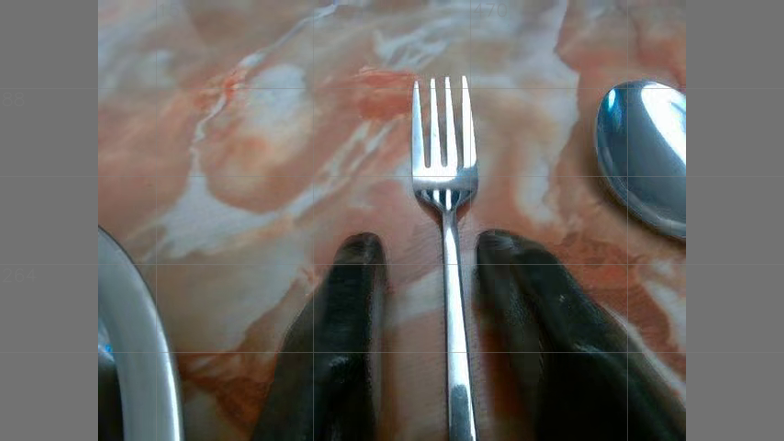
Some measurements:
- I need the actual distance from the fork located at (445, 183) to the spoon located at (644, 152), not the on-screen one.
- It comes to 6.2 cm.
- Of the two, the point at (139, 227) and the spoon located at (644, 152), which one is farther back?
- I'd go with the point at (139, 227).
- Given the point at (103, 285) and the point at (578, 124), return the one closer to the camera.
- I'd say the point at (103, 285).
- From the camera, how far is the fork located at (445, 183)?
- 13.2 cm, roughly.
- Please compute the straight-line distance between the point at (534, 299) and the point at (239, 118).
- They're about 15.9 cm apart.
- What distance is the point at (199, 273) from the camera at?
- Around 12.3 cm.
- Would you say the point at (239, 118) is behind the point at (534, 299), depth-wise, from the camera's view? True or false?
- true
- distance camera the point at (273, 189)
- The camera is 14.3 cm from the point at (273, 189).
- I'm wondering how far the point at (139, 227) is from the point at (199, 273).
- Around 3.8 cm.
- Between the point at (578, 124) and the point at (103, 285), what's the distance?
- About 15.8 cm, straight-line.
